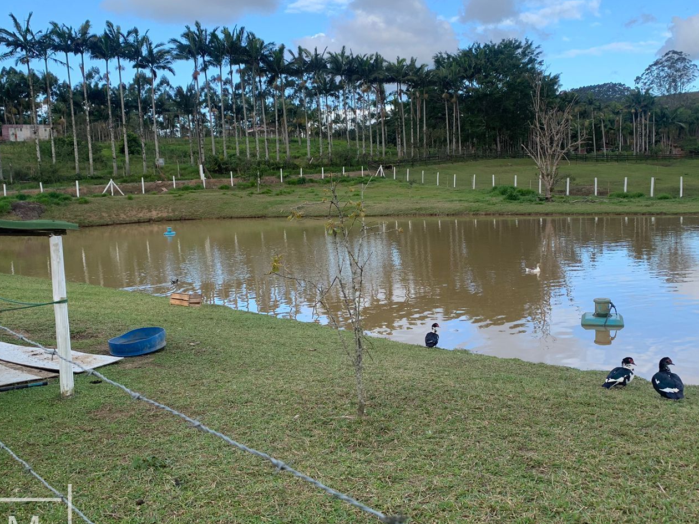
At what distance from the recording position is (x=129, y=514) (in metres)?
3.90

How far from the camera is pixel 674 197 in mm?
35707

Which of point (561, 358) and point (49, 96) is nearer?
point (561, 358)

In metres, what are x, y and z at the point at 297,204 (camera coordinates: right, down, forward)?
(-3.36, -3.66, 37.25)

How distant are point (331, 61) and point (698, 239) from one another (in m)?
46.7

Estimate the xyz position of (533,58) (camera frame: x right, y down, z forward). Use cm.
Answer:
(2418, -2676, 7705)

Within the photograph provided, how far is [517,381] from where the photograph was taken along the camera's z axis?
7235 millimetres

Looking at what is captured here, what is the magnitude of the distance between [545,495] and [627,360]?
170 inches

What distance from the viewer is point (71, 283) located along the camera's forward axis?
1732cm

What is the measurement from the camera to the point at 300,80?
62.7 metres

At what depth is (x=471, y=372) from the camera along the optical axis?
7.80 metres

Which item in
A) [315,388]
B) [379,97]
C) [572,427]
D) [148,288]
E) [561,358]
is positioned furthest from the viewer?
[379,97]

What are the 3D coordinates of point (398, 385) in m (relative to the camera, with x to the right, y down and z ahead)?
(0.55, 1.41, 6.74)

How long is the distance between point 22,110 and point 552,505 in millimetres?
81250

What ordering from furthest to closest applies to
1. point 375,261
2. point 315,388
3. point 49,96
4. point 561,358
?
point 49,96
point 375,261
point 561,358
point 315,388

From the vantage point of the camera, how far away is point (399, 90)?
65.7 metres

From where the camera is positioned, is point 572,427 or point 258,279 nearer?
point 572,427

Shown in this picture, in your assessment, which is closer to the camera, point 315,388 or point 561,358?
point 315,388

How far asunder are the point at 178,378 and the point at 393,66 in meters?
61.1

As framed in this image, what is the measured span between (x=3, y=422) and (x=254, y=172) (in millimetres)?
45128

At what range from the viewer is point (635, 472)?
450cm

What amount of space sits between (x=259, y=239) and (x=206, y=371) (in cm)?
2052

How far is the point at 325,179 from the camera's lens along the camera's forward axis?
4440 cm
